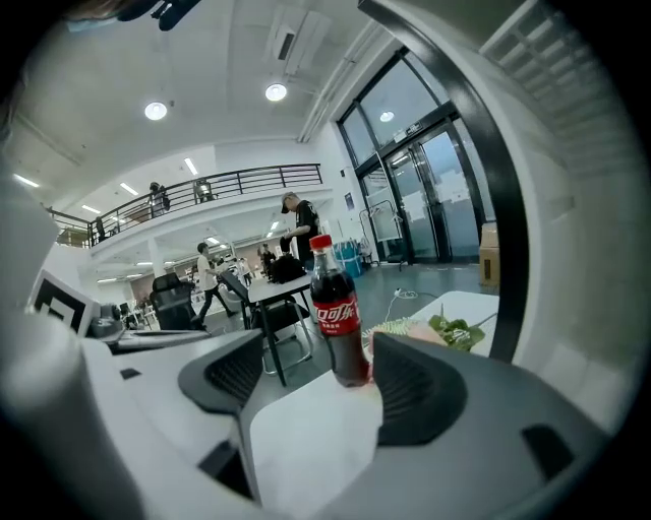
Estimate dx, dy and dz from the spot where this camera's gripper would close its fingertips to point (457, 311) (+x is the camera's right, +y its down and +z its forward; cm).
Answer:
(36.9, 8.4, 19.9)

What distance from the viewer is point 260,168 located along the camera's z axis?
3.981m

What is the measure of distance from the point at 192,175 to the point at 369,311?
5.442 m

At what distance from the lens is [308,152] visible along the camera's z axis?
459.3cm

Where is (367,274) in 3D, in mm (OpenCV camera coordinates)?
(1155, 376, 3427)

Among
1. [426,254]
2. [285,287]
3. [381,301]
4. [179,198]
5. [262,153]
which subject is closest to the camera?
[285,287]

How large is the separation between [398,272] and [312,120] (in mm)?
4797

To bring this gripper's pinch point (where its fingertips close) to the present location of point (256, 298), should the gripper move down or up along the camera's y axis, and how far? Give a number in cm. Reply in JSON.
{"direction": "down", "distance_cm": 25.1}

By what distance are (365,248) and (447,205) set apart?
6.819ft

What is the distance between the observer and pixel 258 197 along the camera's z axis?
3781 mm

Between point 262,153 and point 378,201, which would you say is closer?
point 378,201

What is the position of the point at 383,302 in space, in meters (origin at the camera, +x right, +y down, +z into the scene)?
(0.913, 0.603, 1.972)

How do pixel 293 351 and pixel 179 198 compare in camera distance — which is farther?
pixel 179 198

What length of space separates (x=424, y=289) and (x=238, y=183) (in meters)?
4.855

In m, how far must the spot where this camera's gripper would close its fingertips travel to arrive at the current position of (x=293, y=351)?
1.629

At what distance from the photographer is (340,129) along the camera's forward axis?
12.231 feet

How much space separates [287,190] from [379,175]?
2.483 meters

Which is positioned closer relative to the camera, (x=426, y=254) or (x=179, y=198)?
(x=426, y=254)

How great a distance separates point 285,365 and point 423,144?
396.6 cm

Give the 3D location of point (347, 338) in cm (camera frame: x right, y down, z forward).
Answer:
(4.0, 10.9, 19.2)

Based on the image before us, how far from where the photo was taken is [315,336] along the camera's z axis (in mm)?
1619

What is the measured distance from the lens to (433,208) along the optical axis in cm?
243.0

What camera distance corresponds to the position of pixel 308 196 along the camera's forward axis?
171.23 inches

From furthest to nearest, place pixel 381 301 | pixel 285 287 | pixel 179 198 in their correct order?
1. pixel 179 198
2. pixel 381 301
3. pixel 285 287

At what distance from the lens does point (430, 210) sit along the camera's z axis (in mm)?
2488

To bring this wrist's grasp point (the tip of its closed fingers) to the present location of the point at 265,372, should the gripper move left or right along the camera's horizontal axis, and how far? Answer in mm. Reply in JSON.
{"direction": "left", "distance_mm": 454}

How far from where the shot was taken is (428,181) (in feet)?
7.684
